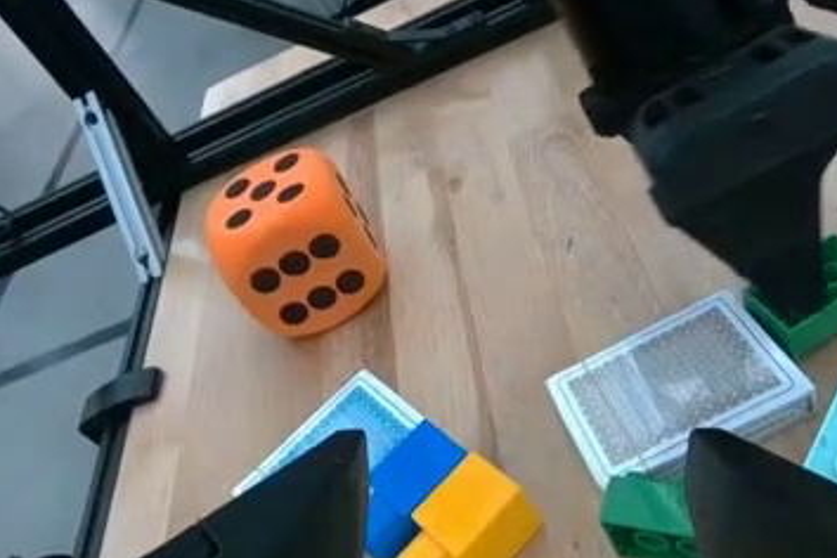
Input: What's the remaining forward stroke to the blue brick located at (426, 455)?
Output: About 19.2 centimeters
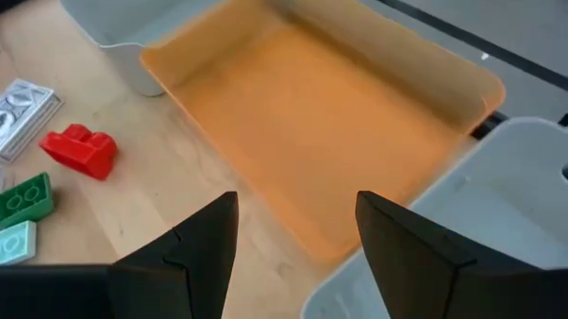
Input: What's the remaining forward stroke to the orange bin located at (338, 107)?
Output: About 19.9 centimeters
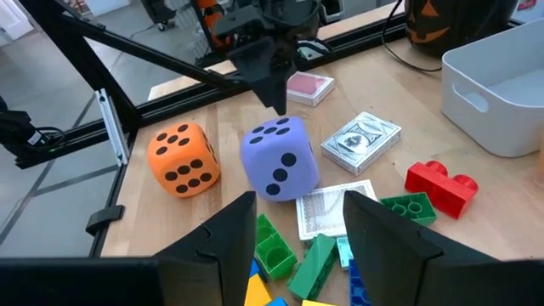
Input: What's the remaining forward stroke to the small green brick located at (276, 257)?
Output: About 12.6 centimeters
